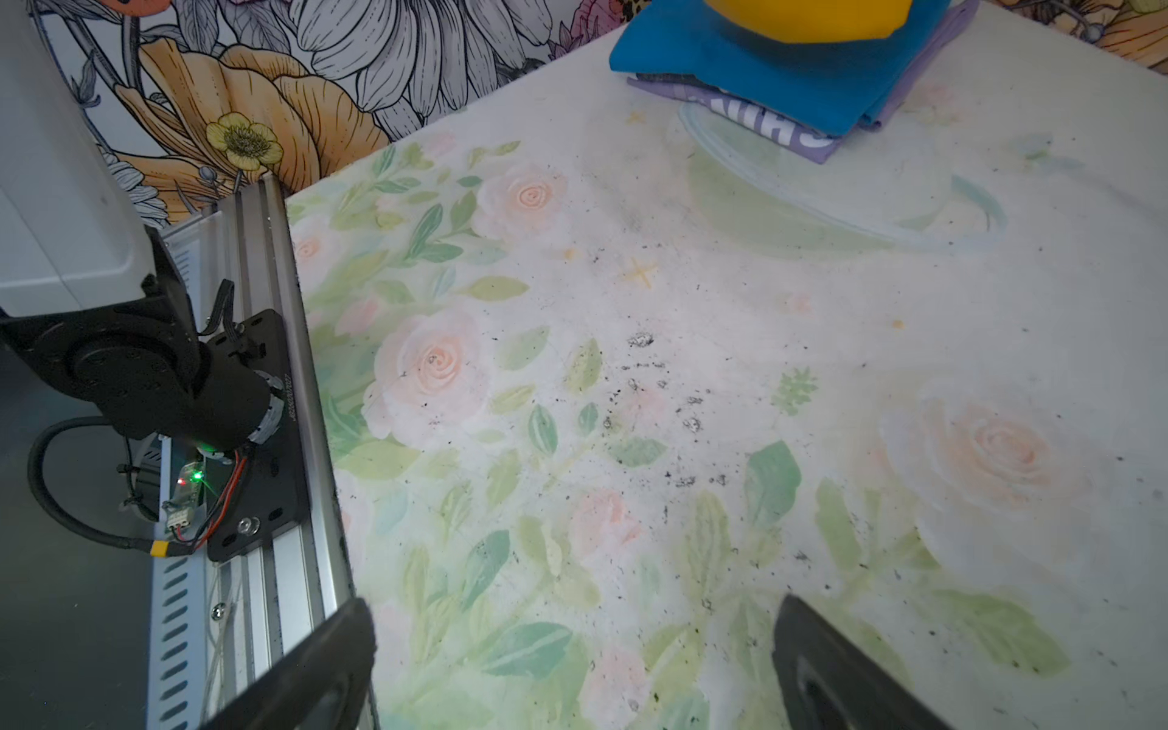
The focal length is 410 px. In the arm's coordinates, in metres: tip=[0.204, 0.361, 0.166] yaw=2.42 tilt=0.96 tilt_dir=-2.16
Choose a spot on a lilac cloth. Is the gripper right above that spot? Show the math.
Lilac cloth: pixel (815, 135)
Going straight down, the gripper lands at: (621, 614)
Error right in the picture ≈ 0.181 m
Error up in the picture ≈ 0.327 m
Picture right, in the arm's axes = (cos(yaw), sin(yaw)) = (cos(2.42), sin(2.42)) = (-0.751, 0.661)
Picture up, in the arm's axes = (-sin(yaw), cos(yaw)) = (-0.661, -0.751)
Move = error right × picture right + error up × picture up = 0.181 × (-0.751, 0.661) + 0.327 × (-0.661, -0.751) = (-0.352, -0.126) m
Goal = tip + move = (0.204, 0.361) + (-0.352, -0.126) = (-0.148, 0.235) m
Length of the move = √((-0.352)² + (-0.126)²) = 0.374 m
Lined up (within 0.02 m)? 0.374 ≥ 0.02, so no
